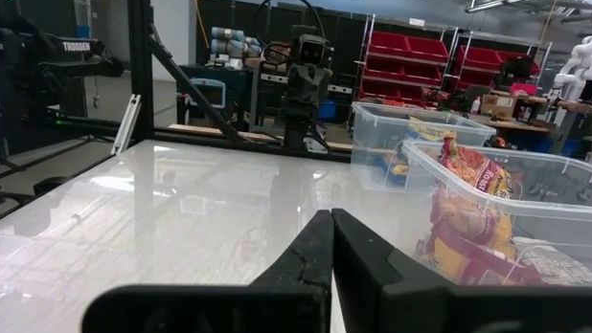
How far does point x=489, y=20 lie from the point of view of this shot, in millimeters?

4009 mm

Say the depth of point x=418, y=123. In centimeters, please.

54.7 cm

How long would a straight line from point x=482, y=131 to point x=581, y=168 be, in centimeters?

18.0 cm

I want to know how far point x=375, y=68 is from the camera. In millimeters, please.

3740 mm

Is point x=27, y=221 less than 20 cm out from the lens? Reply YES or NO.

NO

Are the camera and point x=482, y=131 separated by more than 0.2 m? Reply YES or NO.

YES

